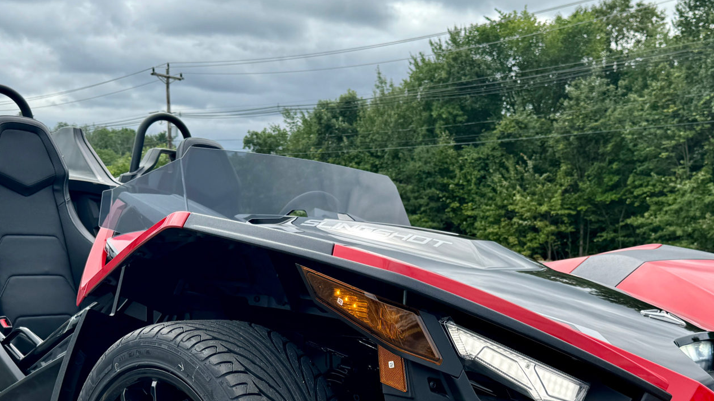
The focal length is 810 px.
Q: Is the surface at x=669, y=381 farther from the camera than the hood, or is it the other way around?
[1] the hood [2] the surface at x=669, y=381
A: [1]
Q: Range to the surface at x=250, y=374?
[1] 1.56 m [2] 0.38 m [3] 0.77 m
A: [1]
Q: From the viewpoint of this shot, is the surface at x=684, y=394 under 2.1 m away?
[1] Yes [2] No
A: [1]
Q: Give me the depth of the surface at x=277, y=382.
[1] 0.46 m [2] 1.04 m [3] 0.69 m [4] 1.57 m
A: [4]
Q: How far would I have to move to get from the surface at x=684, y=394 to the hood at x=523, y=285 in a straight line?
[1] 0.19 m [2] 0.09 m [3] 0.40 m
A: [3]
